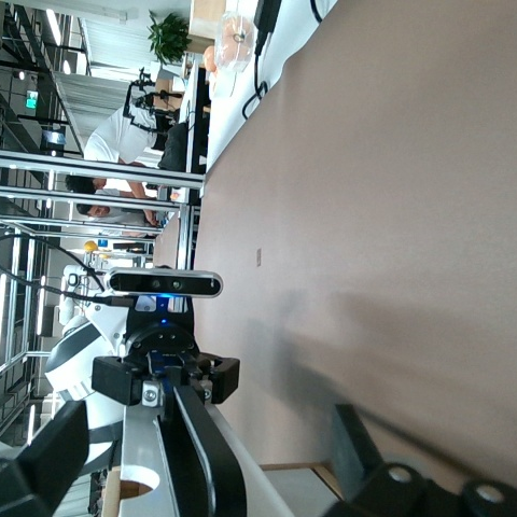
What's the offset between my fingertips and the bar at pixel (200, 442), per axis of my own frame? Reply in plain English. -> Relative to the gripper's fingertips, the bar at pixel (200, 442) is positioned 8mm to the left, 32mm down and 34mm forward.
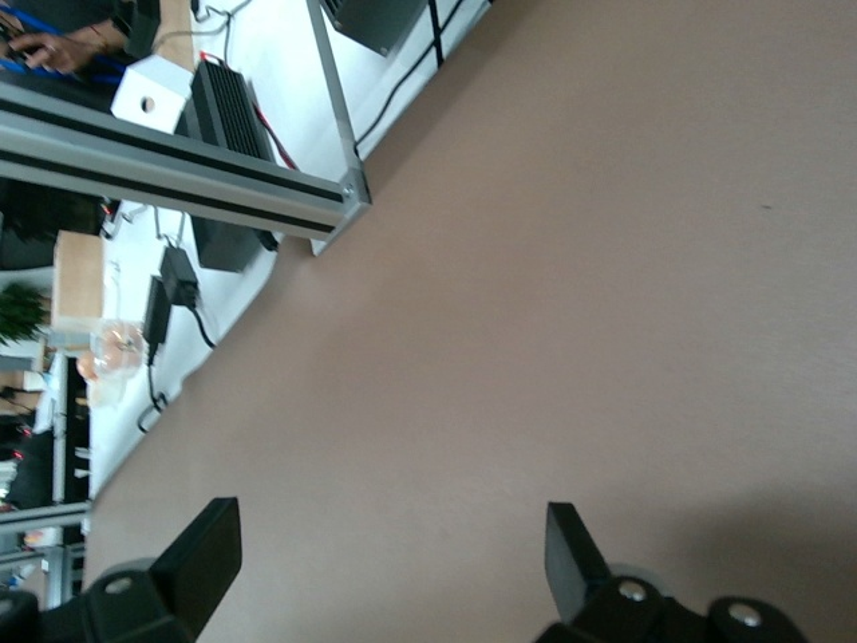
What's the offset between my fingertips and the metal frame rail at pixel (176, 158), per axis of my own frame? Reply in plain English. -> Relative to the gripper's fingertips, the metal frame rail at pixel (176, 158) is positioned 161mm to the left, 149mm up and 205mm forward.
